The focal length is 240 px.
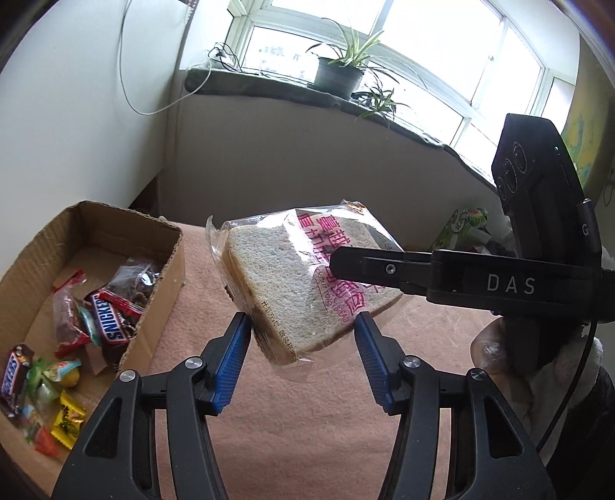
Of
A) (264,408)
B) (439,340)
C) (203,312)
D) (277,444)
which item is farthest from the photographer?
(439,340)

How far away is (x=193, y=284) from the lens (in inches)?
9.15

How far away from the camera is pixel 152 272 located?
180mm

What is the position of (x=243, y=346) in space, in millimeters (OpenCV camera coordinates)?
(-28, 43, 103)

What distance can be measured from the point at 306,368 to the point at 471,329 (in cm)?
36.1

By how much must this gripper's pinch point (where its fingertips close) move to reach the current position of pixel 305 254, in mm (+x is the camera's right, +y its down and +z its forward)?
(2, -35, 3)

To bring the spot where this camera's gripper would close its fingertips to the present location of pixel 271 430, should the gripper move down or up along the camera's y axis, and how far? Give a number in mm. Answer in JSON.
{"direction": "down", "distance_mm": 107}

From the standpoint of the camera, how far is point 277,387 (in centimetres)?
18.3

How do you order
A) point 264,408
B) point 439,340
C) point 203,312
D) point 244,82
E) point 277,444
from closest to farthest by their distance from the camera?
point 277,444, point 264,408, point 203,312, point 439,340, point 244,82

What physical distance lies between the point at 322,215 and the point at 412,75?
5.088 feet

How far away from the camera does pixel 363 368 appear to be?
220 mm

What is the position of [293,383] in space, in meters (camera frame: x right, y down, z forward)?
(-0.009, 0.115, 0.190)

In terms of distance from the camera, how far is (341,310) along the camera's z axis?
118mm

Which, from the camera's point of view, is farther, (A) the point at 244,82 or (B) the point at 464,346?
(A) the point at 244,82

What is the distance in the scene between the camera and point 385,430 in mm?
171

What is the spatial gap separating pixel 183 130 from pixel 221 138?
0.412ft

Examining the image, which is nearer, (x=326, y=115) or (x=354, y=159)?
(x=326, y=115)

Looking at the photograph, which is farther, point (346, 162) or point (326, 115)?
point (346, 162)

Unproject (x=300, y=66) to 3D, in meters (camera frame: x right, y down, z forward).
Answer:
(-0.015, -1.076, 1.034)

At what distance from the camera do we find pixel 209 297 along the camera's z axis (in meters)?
0.227

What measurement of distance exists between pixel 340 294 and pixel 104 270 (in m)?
0.249

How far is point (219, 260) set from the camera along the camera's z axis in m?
0.131

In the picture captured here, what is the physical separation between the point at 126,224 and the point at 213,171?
1.713 feet

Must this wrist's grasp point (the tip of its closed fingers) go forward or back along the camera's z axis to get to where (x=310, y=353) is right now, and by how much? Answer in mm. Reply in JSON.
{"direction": "back", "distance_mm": 29}

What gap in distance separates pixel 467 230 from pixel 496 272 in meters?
0.941

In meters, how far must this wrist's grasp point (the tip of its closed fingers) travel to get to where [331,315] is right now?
0.022

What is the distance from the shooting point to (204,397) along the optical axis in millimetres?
62
